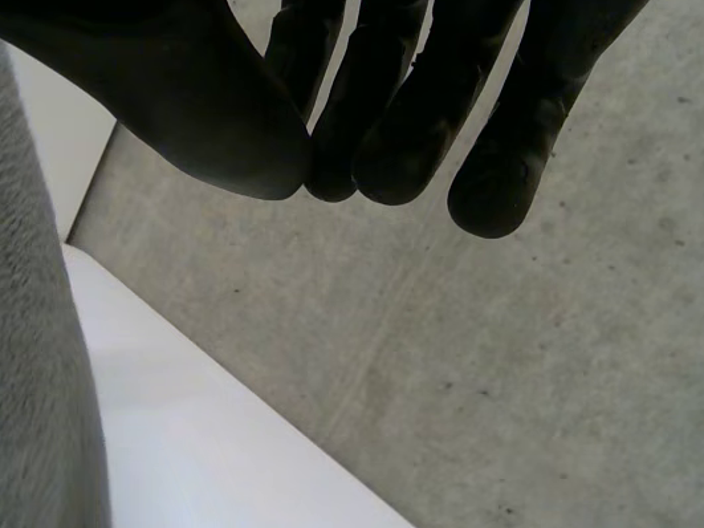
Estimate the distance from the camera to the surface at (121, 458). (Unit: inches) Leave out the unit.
18.3
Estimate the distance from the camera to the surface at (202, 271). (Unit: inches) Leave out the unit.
29.4
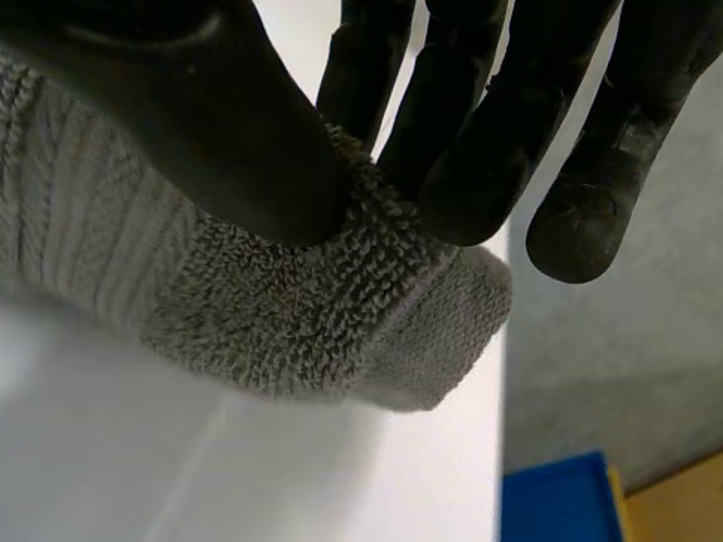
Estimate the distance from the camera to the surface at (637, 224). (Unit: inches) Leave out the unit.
26.4
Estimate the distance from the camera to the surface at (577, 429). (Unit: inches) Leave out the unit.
34.3
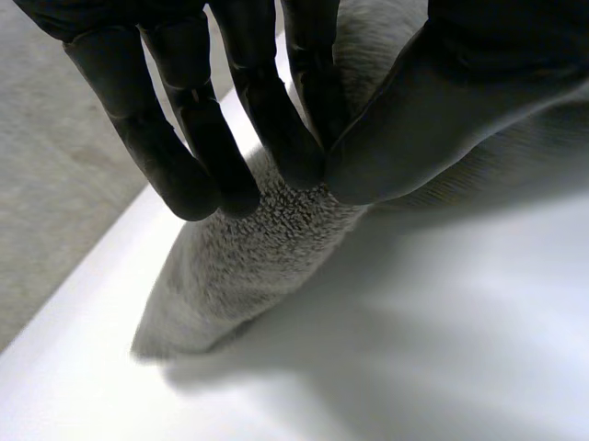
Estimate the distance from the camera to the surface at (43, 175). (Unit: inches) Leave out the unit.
22.4
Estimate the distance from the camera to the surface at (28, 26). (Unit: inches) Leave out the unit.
21.6
